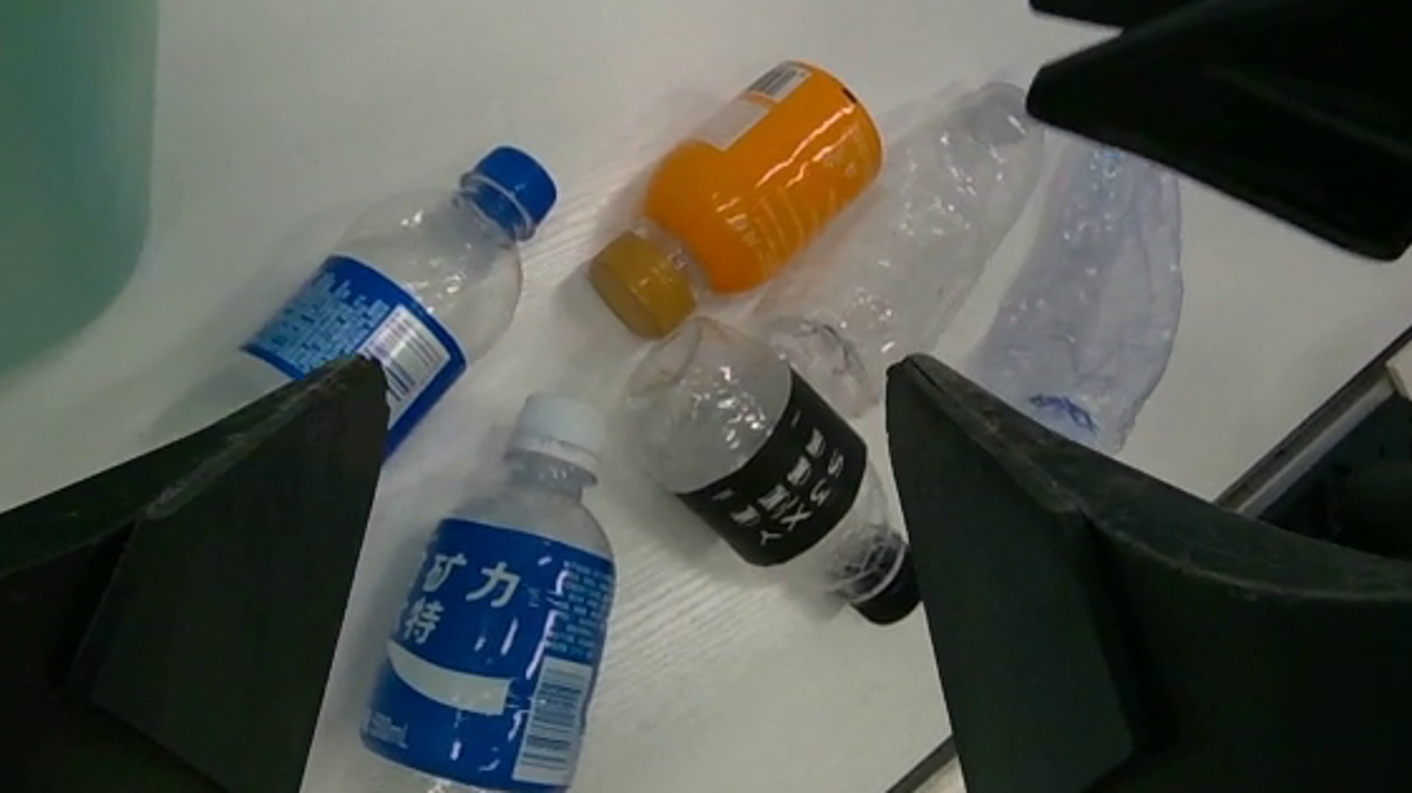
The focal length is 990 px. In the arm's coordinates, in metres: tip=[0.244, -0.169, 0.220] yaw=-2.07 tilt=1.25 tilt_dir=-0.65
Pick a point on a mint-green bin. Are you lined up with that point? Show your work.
Mint-green bin: pixel (1, 13)
Going straight down, the gripper lands at: (406, 490)
Gap right in the image ≈ -0.090 m
Gap up in the image ≈ 0.038 m
Image right, in the arm's axes = (cos(yaw), sin(yaw)) = (cos(-2.07), sin(-2.07)) = (-0.479, -0.878)
Image up, in the arm's axes = (-sin(yaw), cos(yaw)) = (0.878, -0.479)
Move = gap right × image right + gap up × image up = -0.090 × (-0.479, -0.878) + 0.038 × (0.878, -0.479) = (0.076, 0.061) m
Target = tip + move = (0.244, -0.169) + (0.076, 0.061) = (0.320, -0.108) m
Distance to move = √(0.076² + 0.061²) = 0.097 m
Lined up (within 0.02 m)? 0.097 ≥ 0.02, so no
